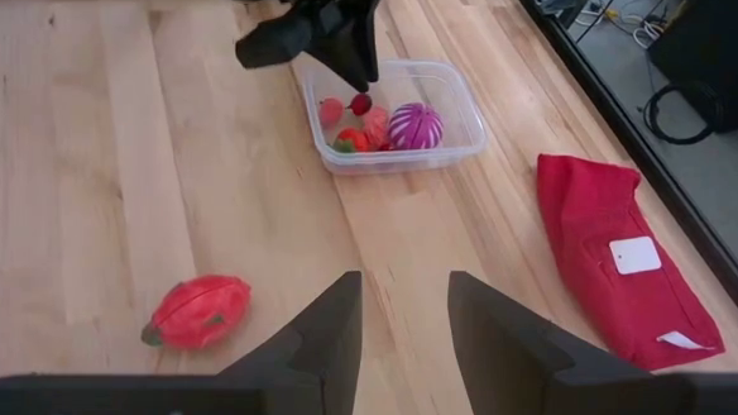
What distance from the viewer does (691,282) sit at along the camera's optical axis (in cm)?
44.6

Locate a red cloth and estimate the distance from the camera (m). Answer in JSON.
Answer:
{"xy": [609, 262], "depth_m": 0.416}

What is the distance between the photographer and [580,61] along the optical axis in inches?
22.63

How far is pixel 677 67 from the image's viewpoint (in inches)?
82.57

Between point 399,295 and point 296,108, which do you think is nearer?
point 399,295

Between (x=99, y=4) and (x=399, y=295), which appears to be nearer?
(x=399, y=295)

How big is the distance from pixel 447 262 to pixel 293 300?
0.149 m

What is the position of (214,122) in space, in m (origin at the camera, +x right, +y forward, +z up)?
(-0.154, 0.407, 0.084)

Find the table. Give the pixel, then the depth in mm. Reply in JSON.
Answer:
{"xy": [86, 173], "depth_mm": 354}

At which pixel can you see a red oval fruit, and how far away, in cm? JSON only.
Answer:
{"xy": [200, 311], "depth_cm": 27.8}

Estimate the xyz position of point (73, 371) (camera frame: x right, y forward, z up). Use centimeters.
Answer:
(-20.8, 28.4, -11.5)

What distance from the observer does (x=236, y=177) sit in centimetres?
38.4

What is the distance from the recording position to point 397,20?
548 millimetres

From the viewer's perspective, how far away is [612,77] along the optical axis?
2.063 metres

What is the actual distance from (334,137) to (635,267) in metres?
0.341

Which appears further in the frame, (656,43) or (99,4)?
(656,43)

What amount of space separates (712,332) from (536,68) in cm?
37.3

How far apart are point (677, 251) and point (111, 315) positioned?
573mm

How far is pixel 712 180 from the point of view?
1.832m

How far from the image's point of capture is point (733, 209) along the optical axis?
1.769 metres
